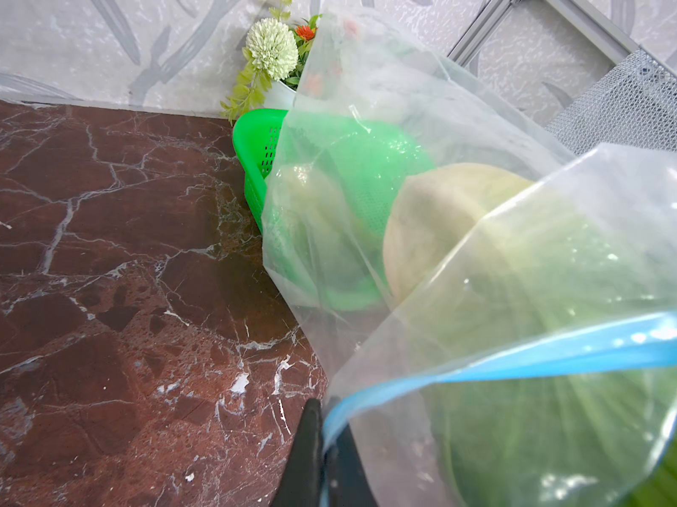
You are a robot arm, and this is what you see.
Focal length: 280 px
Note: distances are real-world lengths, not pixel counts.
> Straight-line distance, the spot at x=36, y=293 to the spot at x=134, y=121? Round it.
about 24 centimeters
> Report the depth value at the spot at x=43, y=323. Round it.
about 23 centimeters
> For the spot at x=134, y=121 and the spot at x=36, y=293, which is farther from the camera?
the spot at x=134, y=121
